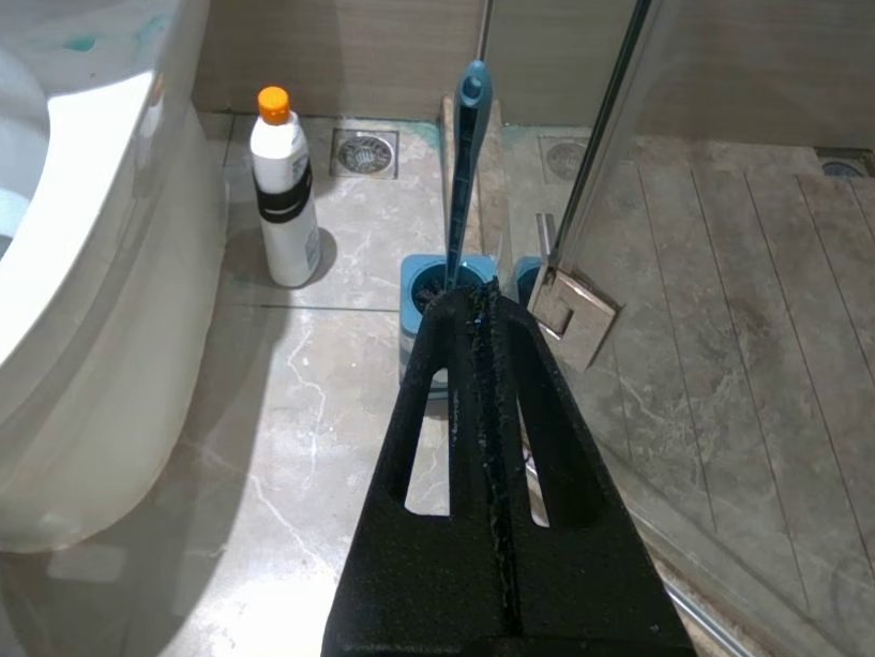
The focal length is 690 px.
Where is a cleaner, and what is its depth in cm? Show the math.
Pixel: (286, 200)
Edges: (255, 190), (311, 183)
Apparent size = sqrt((311 - 255)^2 + (190 - 183)^2) = 56 px
True size: about 5.8 cm
Depth = focal length * true size / apparent size = 690 * 5.8 / 56 = 71.5 cm
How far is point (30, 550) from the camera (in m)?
0.65
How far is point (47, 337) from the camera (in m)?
0.38
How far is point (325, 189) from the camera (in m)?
0.89
